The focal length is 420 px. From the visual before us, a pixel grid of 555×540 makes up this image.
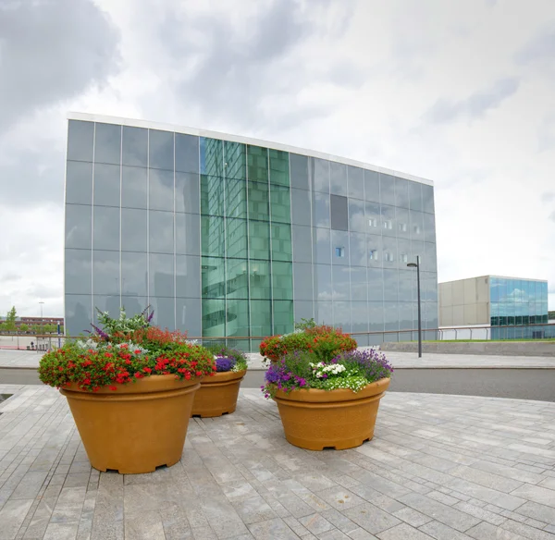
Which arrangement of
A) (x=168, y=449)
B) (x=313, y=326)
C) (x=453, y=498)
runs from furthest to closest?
1. (x=313, y=326)
2. (x=168, y=449)
3. (x=453, y=498)

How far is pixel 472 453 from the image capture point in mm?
4406

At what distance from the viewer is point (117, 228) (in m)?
19.0

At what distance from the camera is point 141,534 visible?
2.78 metres

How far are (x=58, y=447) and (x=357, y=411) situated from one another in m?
3.48

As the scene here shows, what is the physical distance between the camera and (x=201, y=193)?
67.9ft

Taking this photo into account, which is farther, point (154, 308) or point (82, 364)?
point (154, 308)

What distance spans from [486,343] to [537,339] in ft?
11.2

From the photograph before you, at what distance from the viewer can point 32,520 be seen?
2.99 meters

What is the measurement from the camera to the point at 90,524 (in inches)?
115

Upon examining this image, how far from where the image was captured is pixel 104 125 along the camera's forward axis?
754 inches

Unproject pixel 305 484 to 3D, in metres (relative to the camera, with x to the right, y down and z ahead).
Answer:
(0.24, 1.86, 3.63)

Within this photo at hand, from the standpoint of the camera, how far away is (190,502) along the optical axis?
10.7 feet

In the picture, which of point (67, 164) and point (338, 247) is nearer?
point (67, 164)

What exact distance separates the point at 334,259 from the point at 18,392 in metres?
17.5

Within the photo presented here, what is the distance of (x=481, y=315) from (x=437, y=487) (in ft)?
146

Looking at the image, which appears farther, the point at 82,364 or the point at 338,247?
the point at 338,247

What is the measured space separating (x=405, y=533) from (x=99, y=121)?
2041 cm

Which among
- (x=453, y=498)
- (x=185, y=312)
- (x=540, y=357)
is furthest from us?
(x=185, y=312)

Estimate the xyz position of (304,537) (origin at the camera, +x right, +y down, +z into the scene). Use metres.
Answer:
(0.18, 1.75, 2.74)

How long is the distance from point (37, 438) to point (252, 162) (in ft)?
60.6

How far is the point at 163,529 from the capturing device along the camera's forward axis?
2840mm

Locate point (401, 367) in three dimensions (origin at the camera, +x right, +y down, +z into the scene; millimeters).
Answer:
(4197, 3292, 14141)
